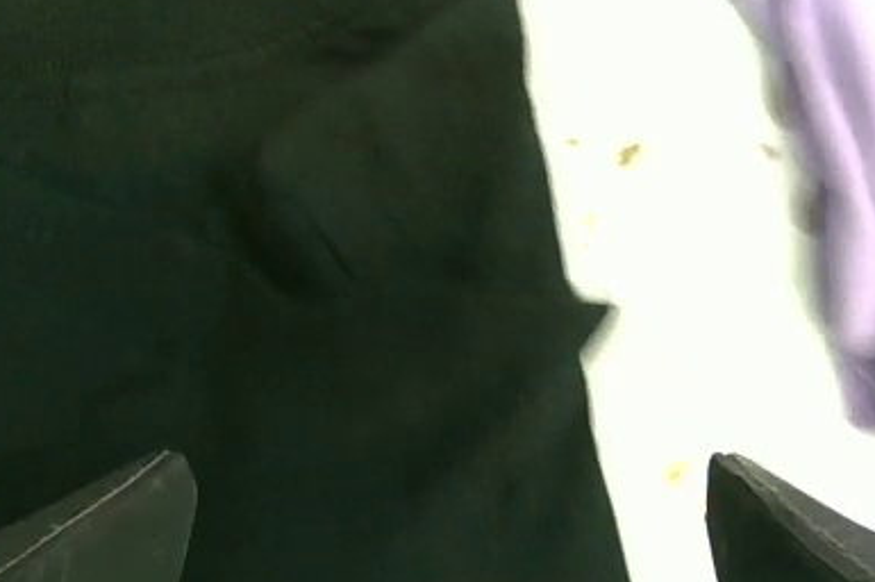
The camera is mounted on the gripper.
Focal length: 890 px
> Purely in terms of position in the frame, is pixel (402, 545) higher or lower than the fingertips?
Pixel (402, 545) is lower in the frame.
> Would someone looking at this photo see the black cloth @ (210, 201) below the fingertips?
No.
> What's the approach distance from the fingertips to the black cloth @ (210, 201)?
The black cloth @ (210, 201): 8.3 cm.
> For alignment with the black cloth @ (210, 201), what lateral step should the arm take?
5.9 cm to the left to line up with the black cloth @ (210, 201).
